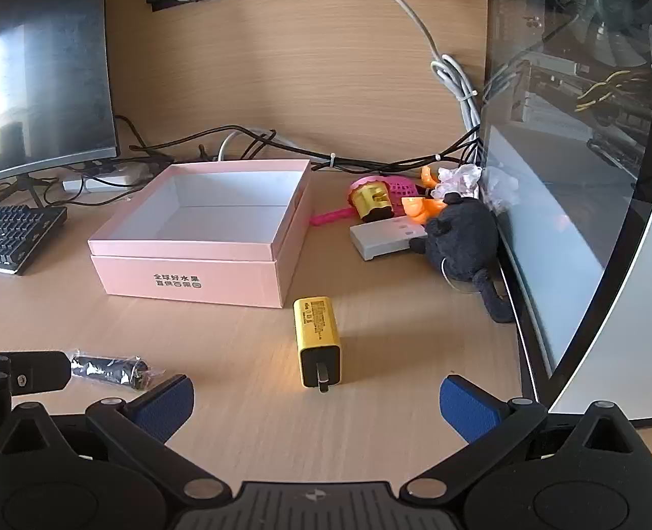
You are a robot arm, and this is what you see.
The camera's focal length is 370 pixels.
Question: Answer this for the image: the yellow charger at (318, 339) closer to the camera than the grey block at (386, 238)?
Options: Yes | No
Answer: Yes

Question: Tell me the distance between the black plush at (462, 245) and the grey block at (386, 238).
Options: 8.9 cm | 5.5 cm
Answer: 8.9 cm

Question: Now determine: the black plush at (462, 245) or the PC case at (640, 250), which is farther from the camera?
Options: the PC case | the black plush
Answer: the black plush

